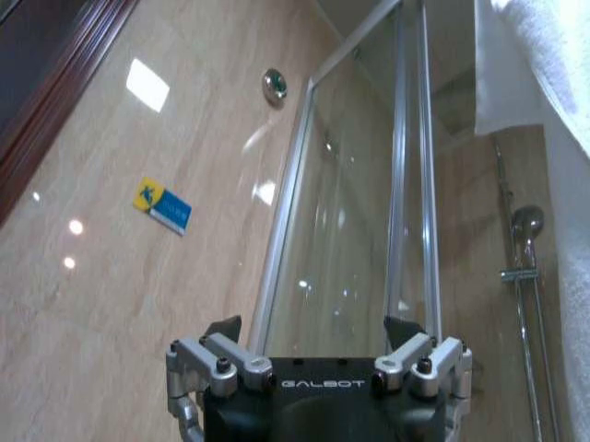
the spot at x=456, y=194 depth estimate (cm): 144.9
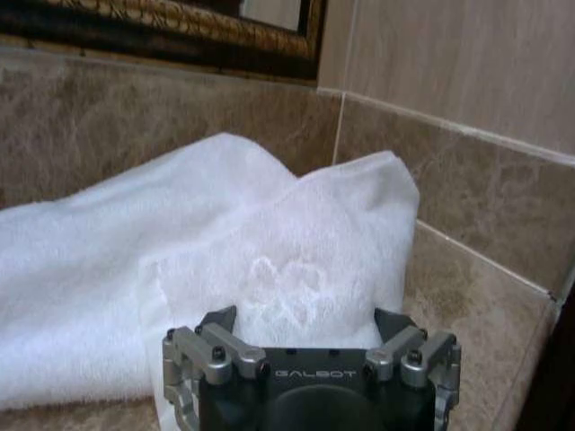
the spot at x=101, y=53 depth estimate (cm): 26.7
